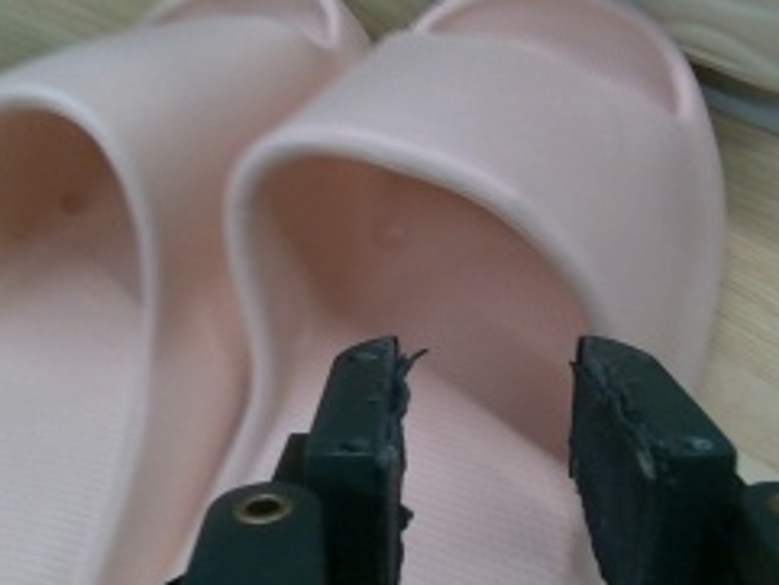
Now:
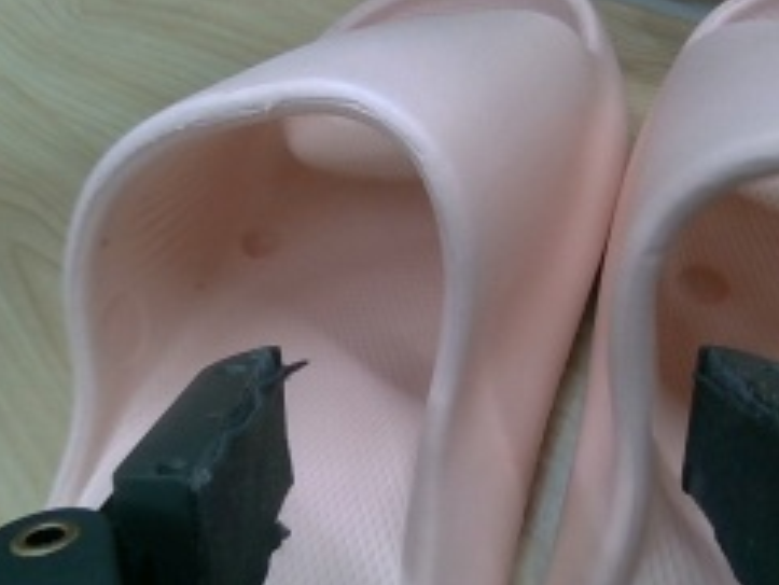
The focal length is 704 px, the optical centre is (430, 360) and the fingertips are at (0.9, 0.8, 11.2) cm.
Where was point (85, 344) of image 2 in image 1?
out of view
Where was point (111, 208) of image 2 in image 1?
out of view
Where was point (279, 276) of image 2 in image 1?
[89, 230]
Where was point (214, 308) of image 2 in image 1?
[31, 255]
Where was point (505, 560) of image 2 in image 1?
[220, 436]
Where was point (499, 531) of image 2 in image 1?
[214, 416]
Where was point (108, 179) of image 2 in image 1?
out of view
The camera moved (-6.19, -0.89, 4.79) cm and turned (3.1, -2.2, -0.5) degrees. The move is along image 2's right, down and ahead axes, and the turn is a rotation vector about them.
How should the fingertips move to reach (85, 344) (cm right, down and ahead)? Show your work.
Match in image 1: out of view, so can't triangulate
Depth by eye ≈ 15.3 cm
Right of the camera = (x − centre x) × depth / focal length = (85 − 430) × 15.3 / 704 = -7.5 cm
Down from the camera = (y − centre y) × depth / focal length = (344 − 360) × 15.3 / 704 = -0.3 cm
Offset = (right, down, depth) − fingertips = (-7.5, -0.3, 15.3) − (0.9, 0.8, 11.2) = (-8.4, -1.1, 4.1) cm
Between the fingers? no
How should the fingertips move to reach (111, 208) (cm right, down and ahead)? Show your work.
Match in image 1: out of view, so can't triangulate
Depth by eye ≈ 14.0 cm
Right of the camera = (x − centre x) × depth / focal length = (111 − 430) × 14.0 / 704 = -6.3 cm
Down from the camera = (y − centre y) × depth / focal length = (208 − 360) × 14.0 / 704 = -3.0 cm
Offset = (right, down, depth) − fingertips = (-6.3, -3.0, 14.0) − (0.9, 0.8, 11.2) = (-7.2, -3.8, 2.8) cm
Between the fingers? no
